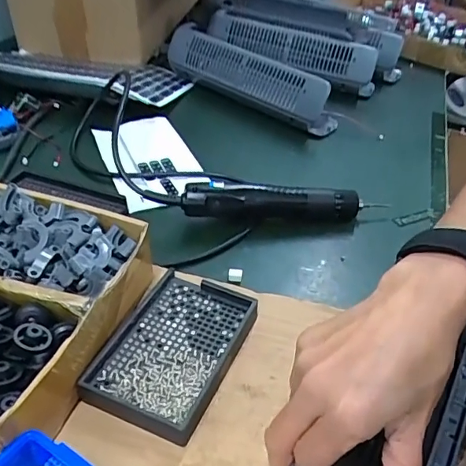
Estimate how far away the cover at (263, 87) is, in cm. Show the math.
Opposite edges: (169, 45), (337, 122)
Actual size ≈ 31.2 cm
Size in the image = √((337 − 169)² + (122 − 45)²) = 185 px
Focal length ≈ 480 px
Distance = focal length × actual size ÷ size in the image = 480 × 31.2 ÷ 185 = 81.0 cm
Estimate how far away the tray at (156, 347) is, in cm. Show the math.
Opposite edges: (205, 279), (126, 421)
Actual size ≈ 13.4 cm
Size in the image = √((205 − 126)² + (421 − 279)²) = 162 px
Distance = focal length × actual size ÷ size in the image = 480 × 13.4 ÷ 162 = 39.7 cm
